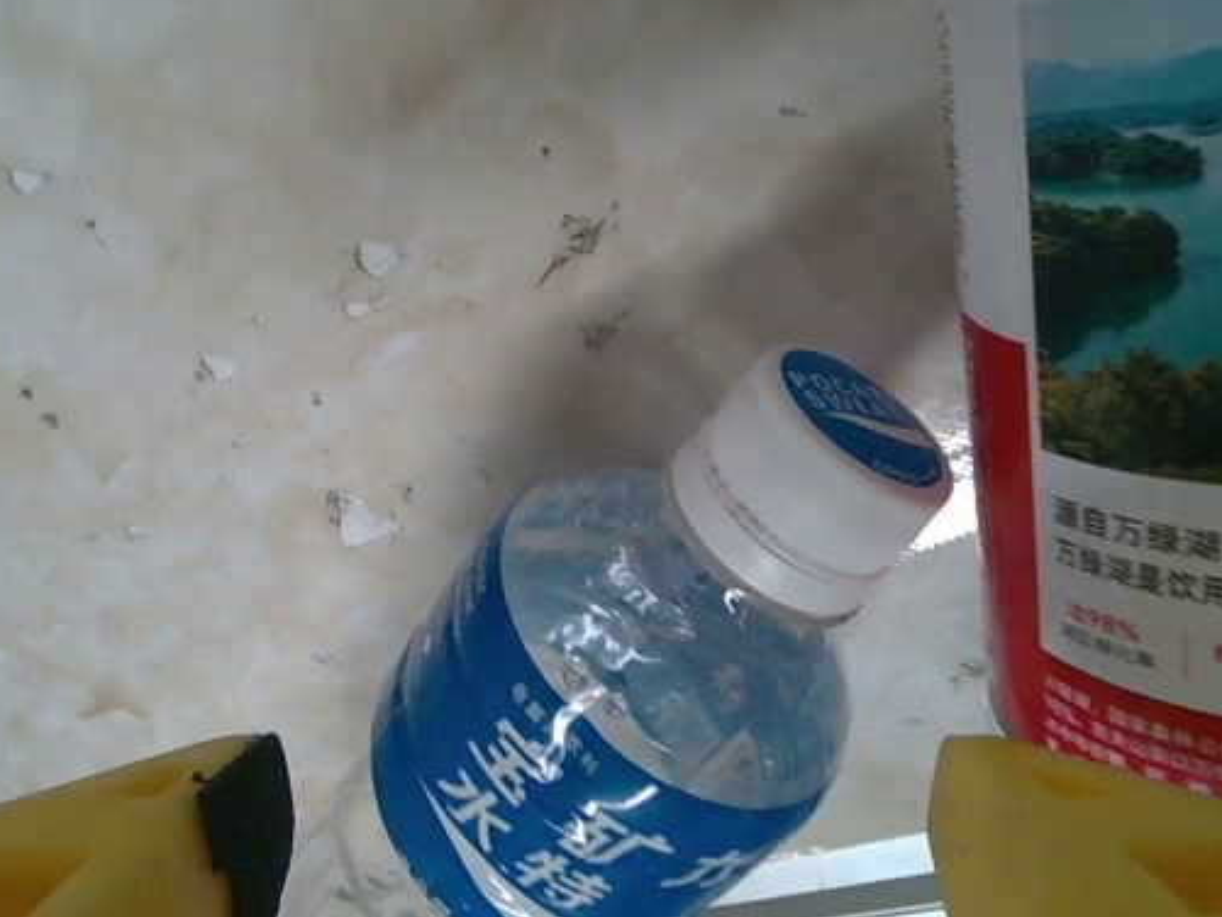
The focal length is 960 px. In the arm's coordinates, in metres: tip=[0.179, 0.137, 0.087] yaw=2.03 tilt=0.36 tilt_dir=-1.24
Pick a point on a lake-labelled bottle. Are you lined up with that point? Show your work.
Lake-labelled bottle: at (1191, 364)
Spot straight below the gripper: (702, 595)
Gap right in the image ≈ 0.045 m
Gap up in the image ≈ 0.043 m
Image right, in the arm's axes = (cos(yaw), sin(yaw)) = (cos(2.03), sin(2.03)) = (-0.443, 0.896)
Image up, in the arm's axes = (-sin(yaw), cos(yaw)) = (-0.896, -0.443)
Move = gap right × image right + gap up × image up = 0.045 × (-0.443, 0.896) + 0.043 × (-0.896, -0.443) = (-0.058, 0.021) m
New position = tip + move = (0.179, 0.137) + (-0.058, 0.021) = (0.121, 0.158) m
Distance to move = √((-0.058)² + 0.021²) = 0.062 m
Lined up (within 0.02 m)? 0.062 ≥ 0.02, so no
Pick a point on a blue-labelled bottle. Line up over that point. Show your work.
Blue-labelled bottle: at (576, 752)
Spot straight below the gripper: (702, 595)
Gap right in the image ≈ -0.011 m
Gap up in the image ≈ -0.015 m
Image right, in the arm's axes = (cos(yaw), sin(yaw)) = (cos(2.03), sin(2.03)) = (-0.443, 0.896)
Image up, in the arm's axes = (-sin(yaw), cos(yaw)) = (-0.896, -0.443)
Move = gap right × image right + gap up × image up = -0.011 × (-0.443, 0.896) + (-0.015) × (-0.896, -0.443) = (0.018, -0.003) m
New position = tip + move = (0.179, 0.137) + (0.018, -0.003) = (0.197, 0.134) m
Distance to move = √(0.018² + (-0.003)²) = 0.018 m
Lined up to begin with (within 0.02 m)? 0.018 < 0.02, so yes
